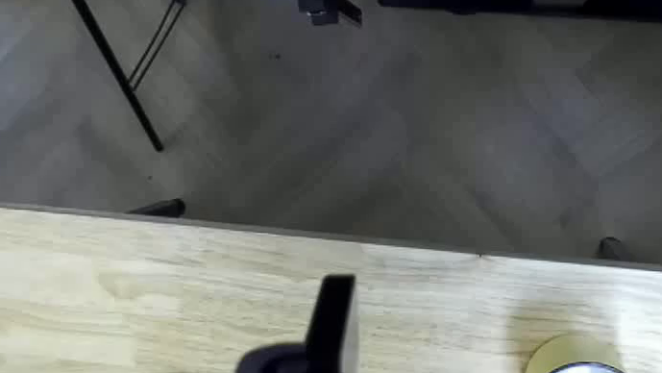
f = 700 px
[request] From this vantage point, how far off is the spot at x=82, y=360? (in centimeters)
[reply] 68.6 centimeters
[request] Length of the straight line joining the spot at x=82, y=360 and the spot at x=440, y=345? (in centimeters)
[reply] 33.7 centimeters
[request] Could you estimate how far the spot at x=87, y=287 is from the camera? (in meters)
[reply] 0.676 meters
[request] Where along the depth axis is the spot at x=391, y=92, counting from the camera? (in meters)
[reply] 1.291 meters
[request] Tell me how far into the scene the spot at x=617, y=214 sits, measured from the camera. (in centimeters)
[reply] 122.4 centimeters
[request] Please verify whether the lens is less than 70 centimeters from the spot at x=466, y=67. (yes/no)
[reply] No
